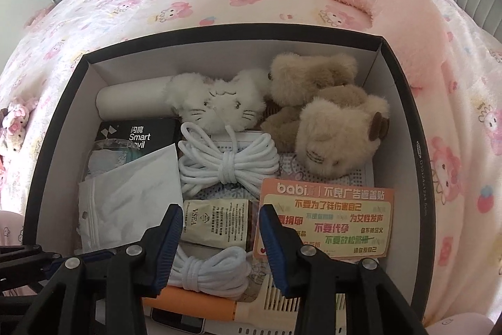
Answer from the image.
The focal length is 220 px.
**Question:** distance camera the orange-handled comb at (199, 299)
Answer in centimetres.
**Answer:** 11.7cm, roughly.

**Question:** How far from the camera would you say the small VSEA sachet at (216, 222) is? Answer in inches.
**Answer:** It's roughly 5.6in from the lens.

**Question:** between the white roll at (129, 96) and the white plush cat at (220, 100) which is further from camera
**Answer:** The white roll is farther.

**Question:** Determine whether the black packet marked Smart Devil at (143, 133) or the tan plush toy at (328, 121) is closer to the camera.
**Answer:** The tan plush toy is closer to the camera.

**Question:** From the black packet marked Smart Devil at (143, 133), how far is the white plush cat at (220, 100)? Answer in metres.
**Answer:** 0.086m or so.

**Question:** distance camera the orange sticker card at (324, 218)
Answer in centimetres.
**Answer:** That's 12.9cm.

